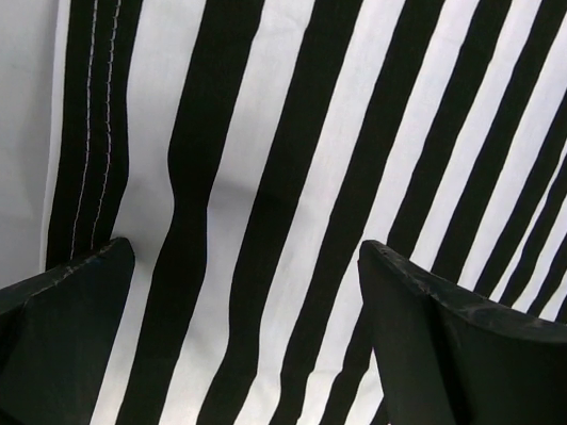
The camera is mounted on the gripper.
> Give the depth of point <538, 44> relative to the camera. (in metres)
Its depth is about 0.209m.
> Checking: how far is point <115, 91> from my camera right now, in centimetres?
That's 12.9cm.
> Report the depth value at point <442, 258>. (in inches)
Somewhere near 9.2in.
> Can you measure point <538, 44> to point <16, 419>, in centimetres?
roughly 25.2cm
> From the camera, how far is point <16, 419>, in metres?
Roughly 0.080m from the viewpoint.
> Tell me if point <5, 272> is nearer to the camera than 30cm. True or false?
true
